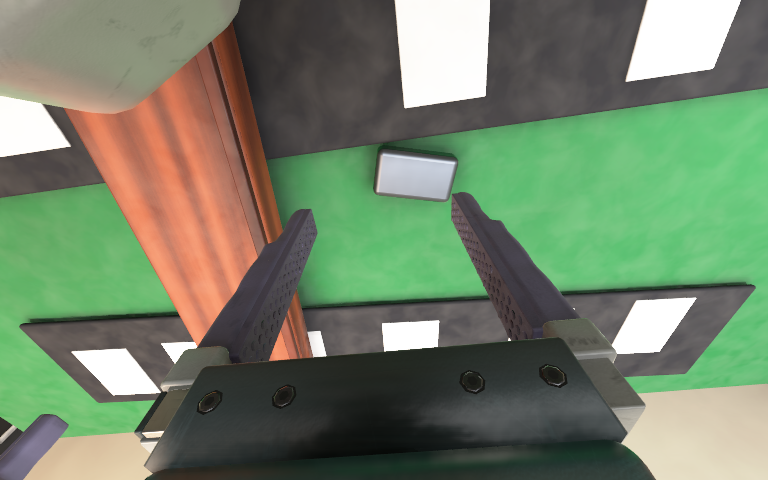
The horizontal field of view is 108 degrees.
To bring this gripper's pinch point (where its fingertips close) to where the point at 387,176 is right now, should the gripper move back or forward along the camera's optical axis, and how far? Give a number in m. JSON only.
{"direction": "forward", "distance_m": 0.175}

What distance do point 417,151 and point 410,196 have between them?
55 mm

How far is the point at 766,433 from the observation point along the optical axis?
81.1 cm

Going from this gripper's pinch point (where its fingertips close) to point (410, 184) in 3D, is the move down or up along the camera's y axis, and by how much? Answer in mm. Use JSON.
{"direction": "up", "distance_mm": 53}

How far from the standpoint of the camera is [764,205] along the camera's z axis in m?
0.406

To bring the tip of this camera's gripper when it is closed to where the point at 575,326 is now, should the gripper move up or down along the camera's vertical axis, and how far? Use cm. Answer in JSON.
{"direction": "down", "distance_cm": 3.8}

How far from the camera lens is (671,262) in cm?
45.6

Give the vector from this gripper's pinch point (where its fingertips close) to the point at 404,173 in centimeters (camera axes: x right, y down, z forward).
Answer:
(2.6, -6.5, 17.4)

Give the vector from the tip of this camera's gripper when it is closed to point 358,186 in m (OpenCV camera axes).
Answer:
(-0.033, -0.057, 0.213)

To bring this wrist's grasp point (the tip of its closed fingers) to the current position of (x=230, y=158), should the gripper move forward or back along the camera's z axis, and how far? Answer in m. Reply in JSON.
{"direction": "forward", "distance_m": 0.113}

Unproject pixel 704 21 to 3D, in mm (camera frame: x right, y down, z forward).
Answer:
(316, -216, 278)

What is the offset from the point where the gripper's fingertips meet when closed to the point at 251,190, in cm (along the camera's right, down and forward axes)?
(-14.1, -3.7, 13.4)

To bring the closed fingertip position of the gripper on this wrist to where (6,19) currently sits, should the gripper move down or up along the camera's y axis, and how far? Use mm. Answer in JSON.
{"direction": "up", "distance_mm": 19}

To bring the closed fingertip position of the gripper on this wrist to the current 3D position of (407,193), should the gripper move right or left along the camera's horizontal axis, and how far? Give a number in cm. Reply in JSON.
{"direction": "right", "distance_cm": 3.0}

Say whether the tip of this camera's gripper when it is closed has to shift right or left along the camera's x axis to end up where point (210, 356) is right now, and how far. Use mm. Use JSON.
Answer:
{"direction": "left", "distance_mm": 45}

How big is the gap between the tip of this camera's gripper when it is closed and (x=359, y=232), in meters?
0.252

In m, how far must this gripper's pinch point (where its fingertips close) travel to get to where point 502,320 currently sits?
0.092

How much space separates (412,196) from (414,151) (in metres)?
0.055

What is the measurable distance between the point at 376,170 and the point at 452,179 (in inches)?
3.70

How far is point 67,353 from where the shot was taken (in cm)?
52.0
